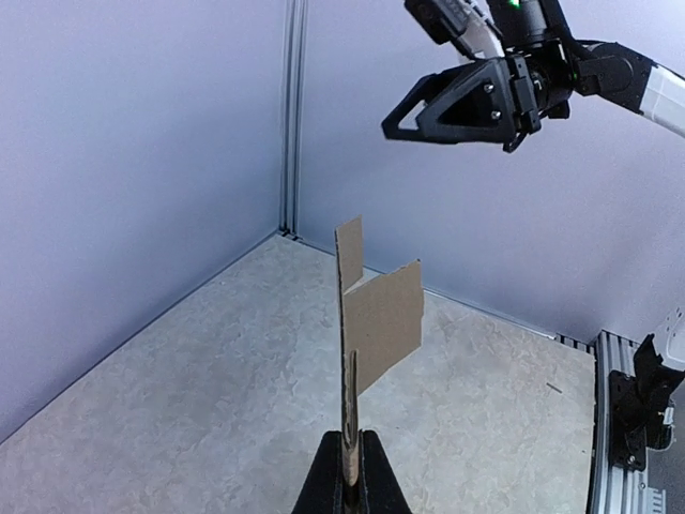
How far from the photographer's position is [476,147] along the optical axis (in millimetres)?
612

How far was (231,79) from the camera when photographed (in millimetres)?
577

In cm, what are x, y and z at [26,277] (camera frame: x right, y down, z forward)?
(-40.1, 2.5, 35.9)

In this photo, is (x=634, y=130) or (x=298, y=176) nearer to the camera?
(x=634, y=130)

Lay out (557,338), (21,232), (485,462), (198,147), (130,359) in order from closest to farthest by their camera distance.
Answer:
(21,232), (485,462), (130,359), (198,147), (557,338)

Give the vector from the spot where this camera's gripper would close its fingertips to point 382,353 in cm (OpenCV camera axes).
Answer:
(2.9, 2.4, 19.5)

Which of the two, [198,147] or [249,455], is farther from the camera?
[198,147]

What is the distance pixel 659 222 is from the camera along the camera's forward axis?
0.496m

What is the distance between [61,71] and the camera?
317 millimetres

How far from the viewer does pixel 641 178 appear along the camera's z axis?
0.486 meters

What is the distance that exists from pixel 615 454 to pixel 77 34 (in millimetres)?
902

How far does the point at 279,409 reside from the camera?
46.8cm

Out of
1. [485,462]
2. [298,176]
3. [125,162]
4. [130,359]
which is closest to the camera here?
[485,462]

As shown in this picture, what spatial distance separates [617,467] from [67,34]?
36.03 inches

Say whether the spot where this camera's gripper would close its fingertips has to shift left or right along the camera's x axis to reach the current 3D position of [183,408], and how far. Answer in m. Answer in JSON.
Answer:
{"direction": "left", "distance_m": 0.215}

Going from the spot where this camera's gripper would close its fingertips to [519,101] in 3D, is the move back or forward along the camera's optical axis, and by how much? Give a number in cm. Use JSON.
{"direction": "forward", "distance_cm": 14.9}

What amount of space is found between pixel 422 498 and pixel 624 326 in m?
0.548

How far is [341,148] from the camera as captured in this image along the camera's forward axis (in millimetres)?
741

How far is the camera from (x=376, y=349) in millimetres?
282

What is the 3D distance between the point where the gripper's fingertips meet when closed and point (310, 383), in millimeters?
436

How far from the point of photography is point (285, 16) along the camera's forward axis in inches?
24.51

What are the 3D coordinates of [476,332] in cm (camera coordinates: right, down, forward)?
(23.1, 13.0, 62.2)

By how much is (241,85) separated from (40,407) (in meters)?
0.623

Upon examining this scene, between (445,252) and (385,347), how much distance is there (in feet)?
1.596

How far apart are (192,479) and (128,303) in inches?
11.87

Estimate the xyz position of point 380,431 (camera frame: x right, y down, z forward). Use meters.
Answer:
(0.047, 0.224, 0.454)

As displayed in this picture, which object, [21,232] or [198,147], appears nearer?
[21,232]
